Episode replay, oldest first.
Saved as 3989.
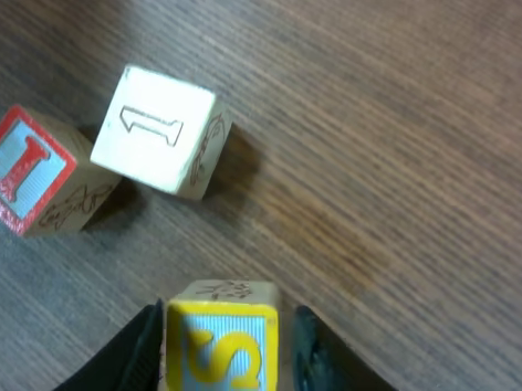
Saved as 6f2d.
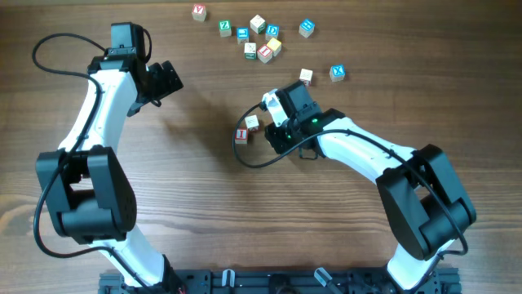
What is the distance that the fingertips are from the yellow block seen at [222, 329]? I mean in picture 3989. Estimated at 1.3 centimeters.
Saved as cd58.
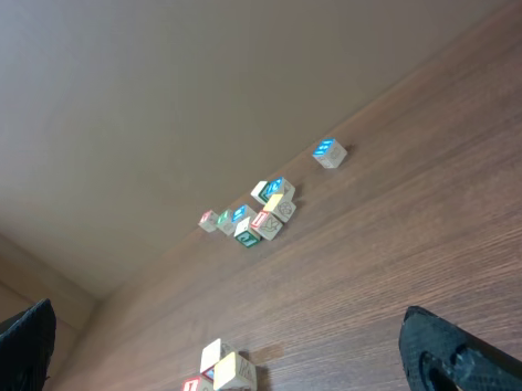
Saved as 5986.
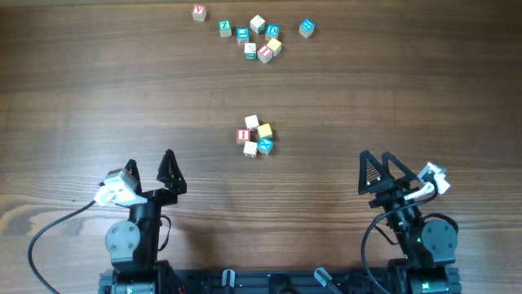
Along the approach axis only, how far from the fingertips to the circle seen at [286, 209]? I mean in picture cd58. The circle seen at [286, 209]: 39.0 centimeters.
